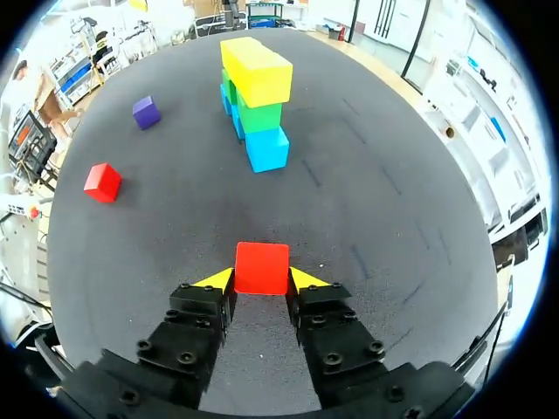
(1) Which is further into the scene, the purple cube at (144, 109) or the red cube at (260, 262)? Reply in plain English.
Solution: The purple cube is the more distant one.
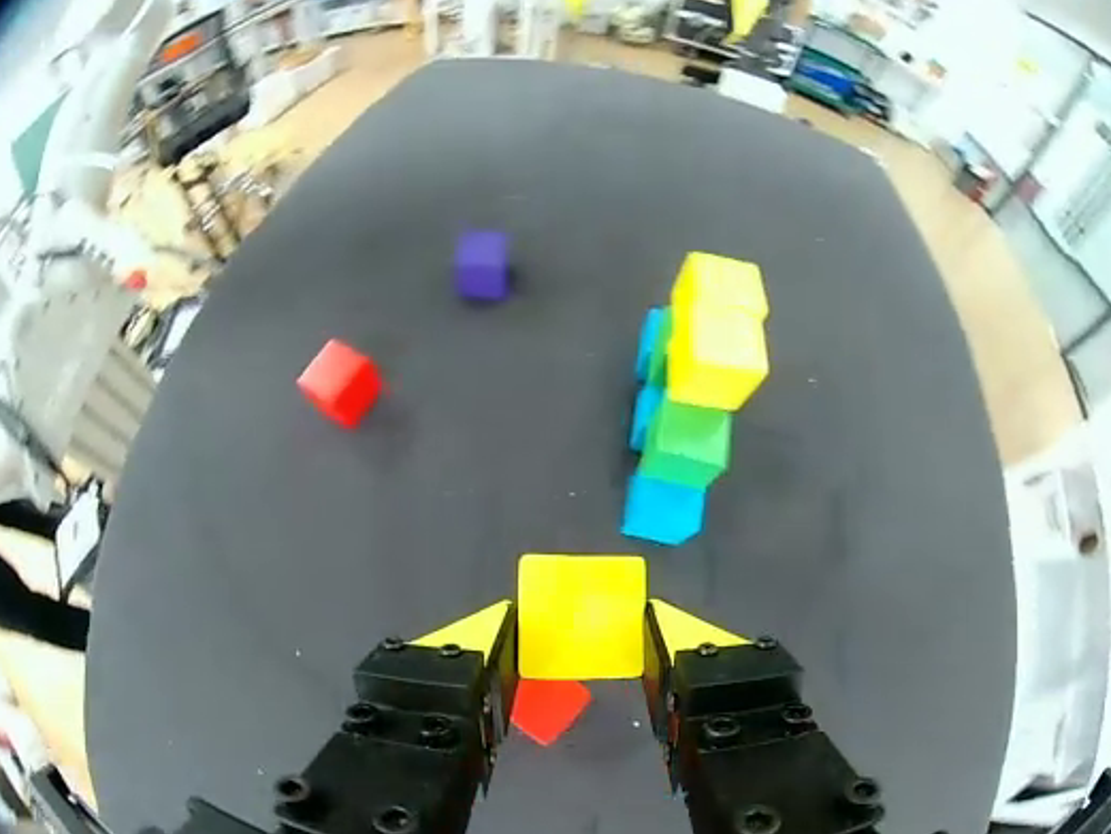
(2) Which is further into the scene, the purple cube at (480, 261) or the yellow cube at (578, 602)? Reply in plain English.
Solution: The purple cube is the more distant one.
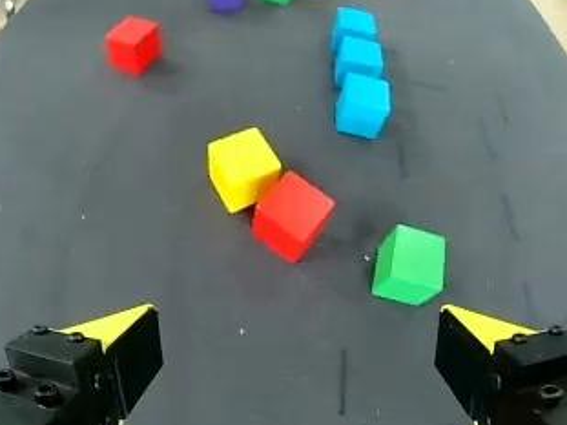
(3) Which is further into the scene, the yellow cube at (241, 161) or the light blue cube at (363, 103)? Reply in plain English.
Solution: The light blue cube is the more distant one.
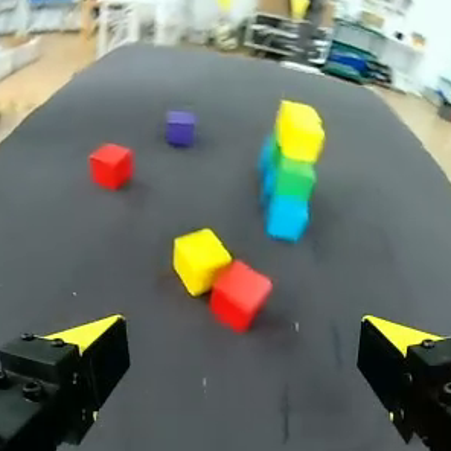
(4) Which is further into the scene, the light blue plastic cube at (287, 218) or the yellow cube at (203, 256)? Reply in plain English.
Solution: The light blue plastic cube is the more distant one.
